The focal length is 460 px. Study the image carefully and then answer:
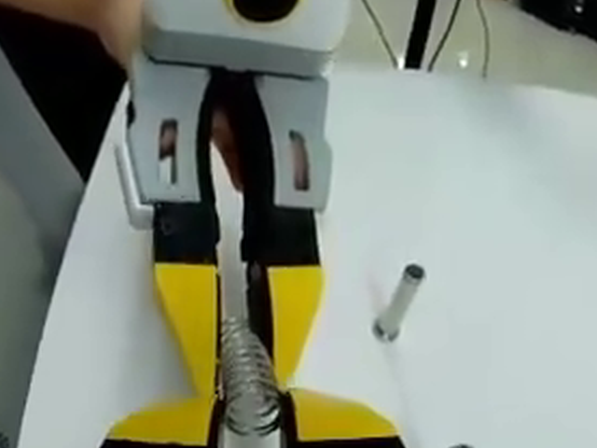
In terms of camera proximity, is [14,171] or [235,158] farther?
[14,171]

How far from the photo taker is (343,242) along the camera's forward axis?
33.1 centimetres

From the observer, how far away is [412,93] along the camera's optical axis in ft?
1.739

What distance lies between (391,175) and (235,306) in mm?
194

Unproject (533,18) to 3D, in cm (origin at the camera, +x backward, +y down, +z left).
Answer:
(-408.4, -212.6, -260.2)

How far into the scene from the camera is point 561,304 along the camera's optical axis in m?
0.311

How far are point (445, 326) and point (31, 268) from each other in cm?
28.1

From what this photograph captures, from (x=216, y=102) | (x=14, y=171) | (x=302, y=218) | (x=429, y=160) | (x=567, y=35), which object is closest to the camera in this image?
(x=302, y=218)

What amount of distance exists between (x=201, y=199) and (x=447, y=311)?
0.677 ft

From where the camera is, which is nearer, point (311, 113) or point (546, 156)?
point (311, 113)

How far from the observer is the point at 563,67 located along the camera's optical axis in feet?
10.112

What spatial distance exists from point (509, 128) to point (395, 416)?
0.404 metres

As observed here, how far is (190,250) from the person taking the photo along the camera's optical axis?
148 mm

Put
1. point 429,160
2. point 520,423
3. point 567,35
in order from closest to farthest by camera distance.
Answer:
point 520,423
point 429,160
point 567,35

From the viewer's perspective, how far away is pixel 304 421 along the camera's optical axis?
0.303ft

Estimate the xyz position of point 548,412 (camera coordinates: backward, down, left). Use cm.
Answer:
(-24.3, 12.1, -16.3)

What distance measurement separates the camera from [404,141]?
0.445 meters

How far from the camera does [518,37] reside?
3402 millimetres

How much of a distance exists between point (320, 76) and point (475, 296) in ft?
0.670

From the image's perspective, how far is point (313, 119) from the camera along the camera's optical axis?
181 mm

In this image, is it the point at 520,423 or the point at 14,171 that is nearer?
the point at 520,423

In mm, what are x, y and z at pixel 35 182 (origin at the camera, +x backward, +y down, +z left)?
(-291, -29, 189)

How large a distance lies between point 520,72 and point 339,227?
306.5 cm
